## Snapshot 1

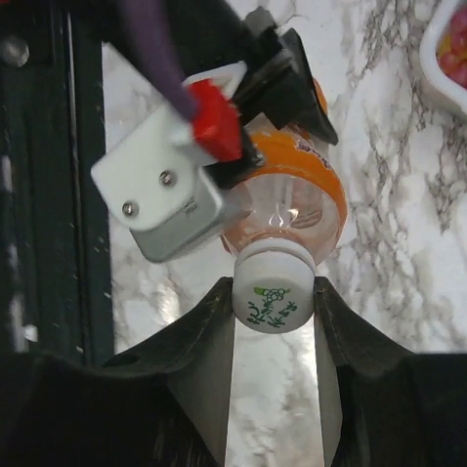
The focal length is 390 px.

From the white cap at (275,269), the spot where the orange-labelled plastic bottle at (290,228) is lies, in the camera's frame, 0.5 cm to the right, 1.4 cm up and 2.8 cm forward.
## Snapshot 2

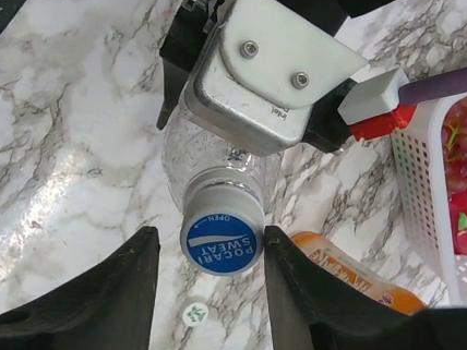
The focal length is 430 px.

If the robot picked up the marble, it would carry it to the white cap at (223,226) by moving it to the right in the frame.
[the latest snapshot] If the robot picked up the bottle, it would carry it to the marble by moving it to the left in the frame.
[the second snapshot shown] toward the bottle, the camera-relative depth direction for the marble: closer
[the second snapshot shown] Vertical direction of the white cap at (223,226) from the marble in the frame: down
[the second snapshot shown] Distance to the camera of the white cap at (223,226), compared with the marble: closer.
